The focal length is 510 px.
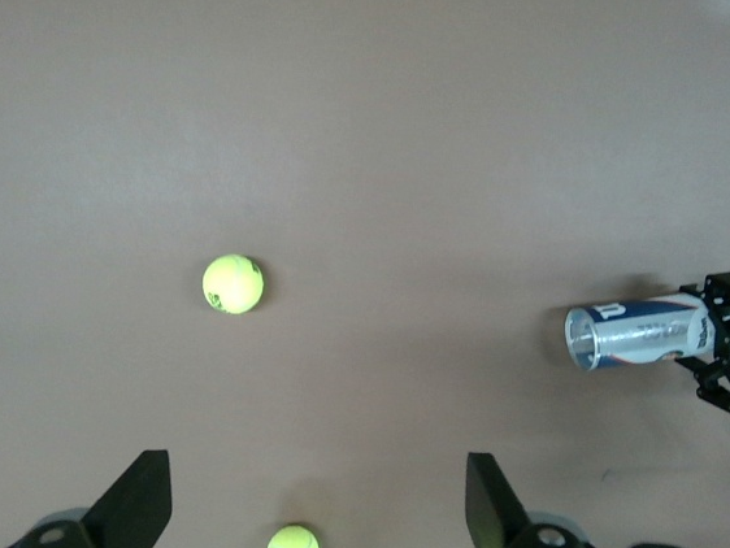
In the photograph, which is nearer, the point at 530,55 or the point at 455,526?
the point at 530,55

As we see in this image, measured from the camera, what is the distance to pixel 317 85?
592 millimetres

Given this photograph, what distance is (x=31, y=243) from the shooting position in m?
0.594

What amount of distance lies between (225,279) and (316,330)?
0.133 m

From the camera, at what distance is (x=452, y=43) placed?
1.954 feet

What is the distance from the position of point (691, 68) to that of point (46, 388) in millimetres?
880

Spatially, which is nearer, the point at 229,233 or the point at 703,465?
the point at 229,233

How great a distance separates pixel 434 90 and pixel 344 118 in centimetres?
11.0

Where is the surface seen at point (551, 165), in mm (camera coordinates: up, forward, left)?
(130, 617, -224)

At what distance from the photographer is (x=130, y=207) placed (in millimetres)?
596

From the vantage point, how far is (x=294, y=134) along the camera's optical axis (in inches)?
23.50

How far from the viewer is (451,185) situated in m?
0.612

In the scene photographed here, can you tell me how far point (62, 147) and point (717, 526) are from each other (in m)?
0.973

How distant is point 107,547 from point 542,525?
0.322ft

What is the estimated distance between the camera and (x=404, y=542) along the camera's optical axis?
662 millimetres

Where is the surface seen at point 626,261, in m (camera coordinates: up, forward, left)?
(0.015, 0.635, -0.325)

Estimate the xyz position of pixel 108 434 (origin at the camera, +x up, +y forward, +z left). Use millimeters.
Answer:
(-206, 625, 329)

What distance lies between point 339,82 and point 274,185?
14.1cm

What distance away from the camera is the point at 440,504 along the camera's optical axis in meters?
0.657

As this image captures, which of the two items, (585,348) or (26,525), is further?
(26,525)

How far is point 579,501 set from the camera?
0.667 m
